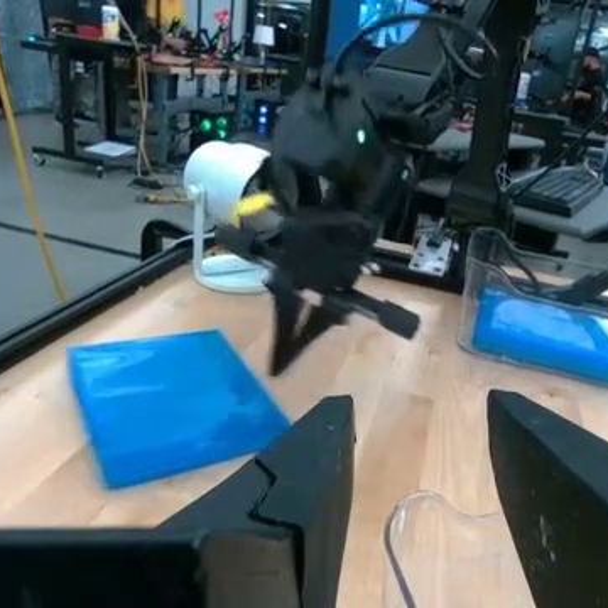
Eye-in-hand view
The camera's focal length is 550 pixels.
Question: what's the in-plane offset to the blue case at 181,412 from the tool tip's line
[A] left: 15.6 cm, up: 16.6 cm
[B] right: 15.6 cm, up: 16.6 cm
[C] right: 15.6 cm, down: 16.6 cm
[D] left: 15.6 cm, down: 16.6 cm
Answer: D

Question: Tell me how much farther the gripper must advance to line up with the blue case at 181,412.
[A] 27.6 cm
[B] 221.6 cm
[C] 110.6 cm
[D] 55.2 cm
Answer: A

